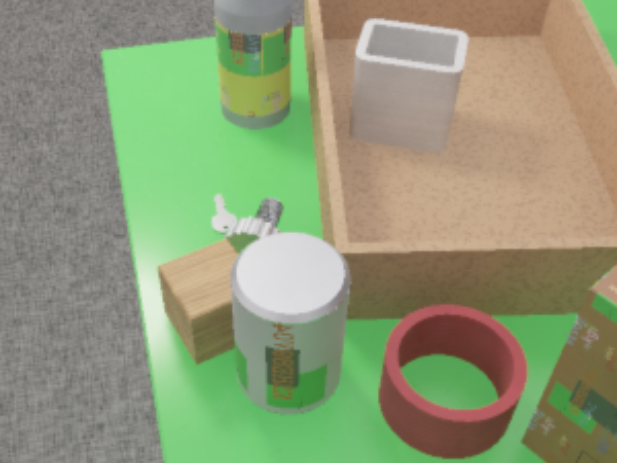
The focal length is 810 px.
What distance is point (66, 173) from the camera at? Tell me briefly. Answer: Roughly 1836 millimeters.
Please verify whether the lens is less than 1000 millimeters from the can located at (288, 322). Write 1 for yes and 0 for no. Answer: 1
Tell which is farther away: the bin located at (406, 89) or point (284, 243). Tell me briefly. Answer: The bin located at (406, 89) lies farther out.
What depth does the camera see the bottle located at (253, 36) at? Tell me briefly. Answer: Its depth is about 695 millimeters.
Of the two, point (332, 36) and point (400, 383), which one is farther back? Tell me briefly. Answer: I think point (332, 36).
